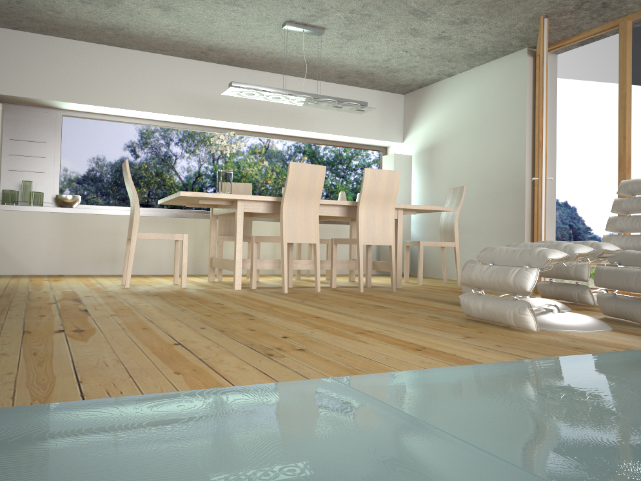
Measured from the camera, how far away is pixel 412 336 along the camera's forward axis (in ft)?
8.06

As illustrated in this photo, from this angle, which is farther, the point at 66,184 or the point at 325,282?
the point at 66,184

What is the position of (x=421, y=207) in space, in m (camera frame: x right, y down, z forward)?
(0.91, -0.29, 5.15)

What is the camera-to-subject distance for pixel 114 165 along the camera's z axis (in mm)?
6503

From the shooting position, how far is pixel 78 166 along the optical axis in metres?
6.33

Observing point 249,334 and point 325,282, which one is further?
point 325,282

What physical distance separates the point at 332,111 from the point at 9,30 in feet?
12.0

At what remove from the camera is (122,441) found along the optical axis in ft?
3.62

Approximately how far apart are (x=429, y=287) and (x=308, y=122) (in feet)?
9.37

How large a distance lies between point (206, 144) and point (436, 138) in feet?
9.37

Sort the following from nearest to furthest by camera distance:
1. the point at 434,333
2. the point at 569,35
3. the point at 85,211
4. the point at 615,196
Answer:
the point at 434,333
the point at 569,35
the point at 85,211
the point at 615,196

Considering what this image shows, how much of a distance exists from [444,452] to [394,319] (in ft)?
6.35

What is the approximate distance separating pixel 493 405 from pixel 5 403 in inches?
45.6

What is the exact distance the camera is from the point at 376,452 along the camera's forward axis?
1.08m

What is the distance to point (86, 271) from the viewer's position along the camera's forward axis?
5.99 meters

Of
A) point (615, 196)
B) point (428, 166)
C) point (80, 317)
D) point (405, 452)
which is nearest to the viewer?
point (405, 452)

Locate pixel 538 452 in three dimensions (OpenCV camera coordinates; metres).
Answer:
(0.41, 0.40, 1.10)

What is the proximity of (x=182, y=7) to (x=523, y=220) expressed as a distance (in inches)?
152

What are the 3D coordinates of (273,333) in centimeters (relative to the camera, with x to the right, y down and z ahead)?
(-20, 40, 246)

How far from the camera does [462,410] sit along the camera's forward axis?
137 cm

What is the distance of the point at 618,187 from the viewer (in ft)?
15.2

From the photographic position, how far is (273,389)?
1517mm
